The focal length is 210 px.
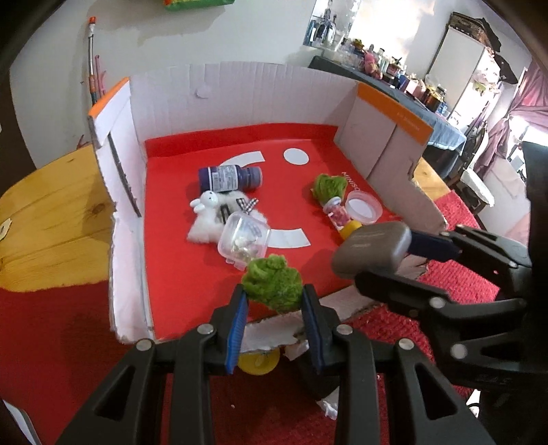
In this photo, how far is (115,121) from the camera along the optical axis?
0.103 m

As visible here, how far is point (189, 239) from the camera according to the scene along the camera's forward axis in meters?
0.154

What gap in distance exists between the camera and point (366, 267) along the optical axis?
4.48 inches

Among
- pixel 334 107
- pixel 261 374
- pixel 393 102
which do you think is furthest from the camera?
pixel 334 107

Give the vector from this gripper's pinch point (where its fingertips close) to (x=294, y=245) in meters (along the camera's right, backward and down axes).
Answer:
(0.016, -0.043, -0.028)

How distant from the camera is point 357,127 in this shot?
24.1 cm

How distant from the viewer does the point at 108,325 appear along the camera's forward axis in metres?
0.109

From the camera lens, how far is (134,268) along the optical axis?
0.124 meters

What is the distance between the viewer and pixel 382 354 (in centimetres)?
6.5

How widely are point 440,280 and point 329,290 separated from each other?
0.513 ft

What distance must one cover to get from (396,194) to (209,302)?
0.741 feet

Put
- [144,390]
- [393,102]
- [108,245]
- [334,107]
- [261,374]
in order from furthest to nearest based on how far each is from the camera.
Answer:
1. [334,107]
2. [393,102]
3. [108,245]
4. [261,374]
5. [144,390]

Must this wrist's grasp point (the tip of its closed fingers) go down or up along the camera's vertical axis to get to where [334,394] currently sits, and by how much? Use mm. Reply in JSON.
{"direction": "down", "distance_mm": 64}

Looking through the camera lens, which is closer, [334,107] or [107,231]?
[107,231]

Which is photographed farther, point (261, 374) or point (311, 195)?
point (311, 195)

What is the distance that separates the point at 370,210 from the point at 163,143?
9.42 inches

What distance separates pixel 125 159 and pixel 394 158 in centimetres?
27.3

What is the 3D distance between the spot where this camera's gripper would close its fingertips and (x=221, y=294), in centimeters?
3.8

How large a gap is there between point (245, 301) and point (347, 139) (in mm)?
264

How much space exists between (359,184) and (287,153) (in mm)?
97

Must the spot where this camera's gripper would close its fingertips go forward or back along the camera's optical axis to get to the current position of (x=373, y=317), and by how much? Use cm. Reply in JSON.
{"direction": "forward", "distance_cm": 2.2}

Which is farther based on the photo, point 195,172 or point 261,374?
point 195,172

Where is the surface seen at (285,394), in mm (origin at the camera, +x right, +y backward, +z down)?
(7, -112, 105)

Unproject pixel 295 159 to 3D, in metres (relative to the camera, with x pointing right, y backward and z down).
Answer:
(0.025, -0.243, -0.095)

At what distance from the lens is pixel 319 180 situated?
0.199 metres

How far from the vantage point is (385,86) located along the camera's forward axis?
765mm

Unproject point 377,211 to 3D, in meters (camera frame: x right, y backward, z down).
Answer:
(0.109, -0.202, -0.027)
